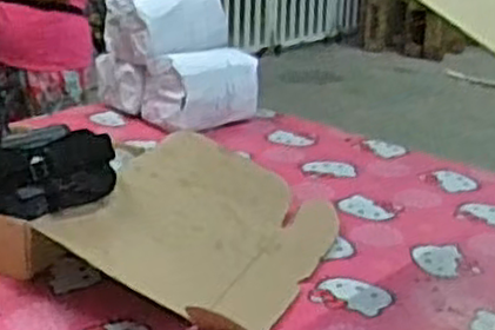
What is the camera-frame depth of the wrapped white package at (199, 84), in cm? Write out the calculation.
Edges: (143, 90), (259, 90)
True span parallel to the image plane ~ 19.5 cm
Apparent span = 259 - 143 = 116 px
Focal length ~ 850 px
Depth = focal length * true span / apparent span = 850 * 19.5 / 116 = 142.9 cm
